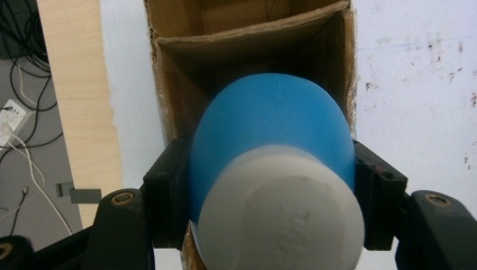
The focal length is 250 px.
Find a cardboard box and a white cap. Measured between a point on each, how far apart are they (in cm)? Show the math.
Cardboard box: pixel (223, 41), depth ~ 12.9 cm
White cap: pixel (280, 219), depth ~ 5.7 cm
Gap in the image plane ~ 7.2 cm
Depth gap = 12.9 - 5.7 = 7.2 cm
Straight-line distance = sqrt(gap in the image plane**2 + depth gap**2) = sqrt(7.2**2 + 7.2**2) = 10.2 cm
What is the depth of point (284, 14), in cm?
27.0
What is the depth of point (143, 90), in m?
0.298
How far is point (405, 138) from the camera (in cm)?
28.2
